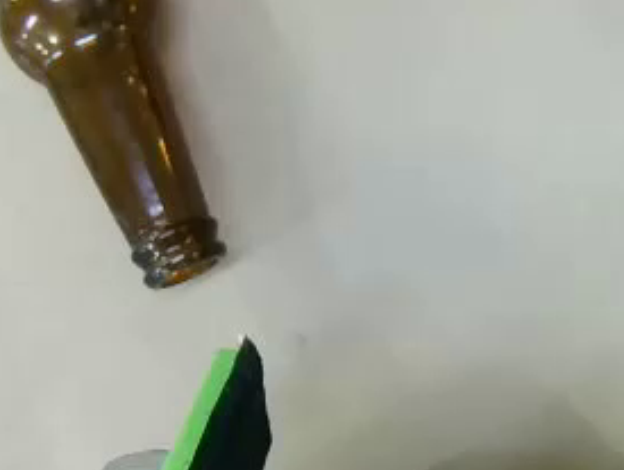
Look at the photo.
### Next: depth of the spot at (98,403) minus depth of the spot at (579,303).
4.6 centimeters.

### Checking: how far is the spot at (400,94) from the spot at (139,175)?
8.3 centimeters.

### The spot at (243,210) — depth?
26.3 centimeters.

